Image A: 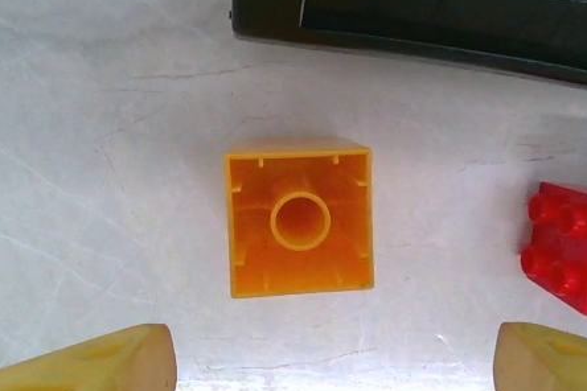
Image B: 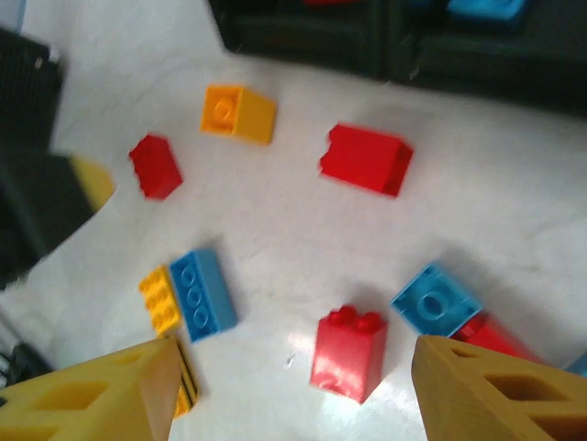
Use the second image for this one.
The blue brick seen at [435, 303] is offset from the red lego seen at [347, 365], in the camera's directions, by 43 millimeters right, 36 millimeters up and 10 millimeters back.
